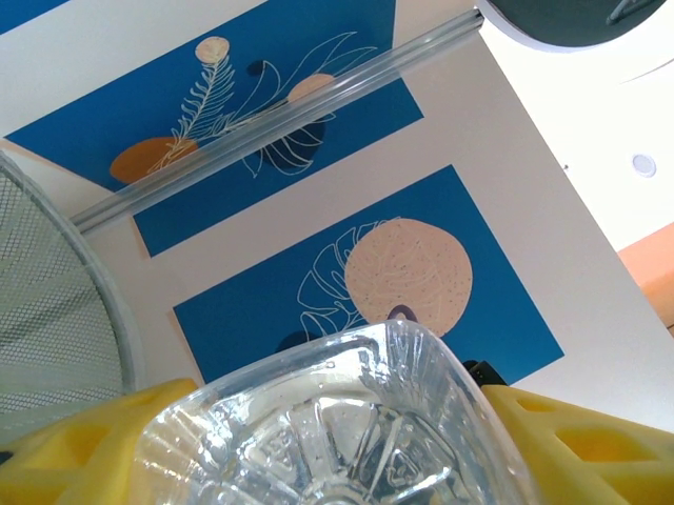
The point at (370, 216) sits 807 millimeters from the camera.
The camera is separated from the point at (444, 101) by 826 millimeters.
From the lens, the point at (341, 80) is about 812 millimeters away.
Measured in 3D, the distance from the point at (341, 80) to the point at (444, 101) is 210 millimeters.
The camera is separated from the point at (543, 239) by 778 millimeters.
Relative to the camera, the point at (63, 116) sits at a depth of 574 millimeters.
The range from the camera to the point at (467, 255) is 783 millimeters.
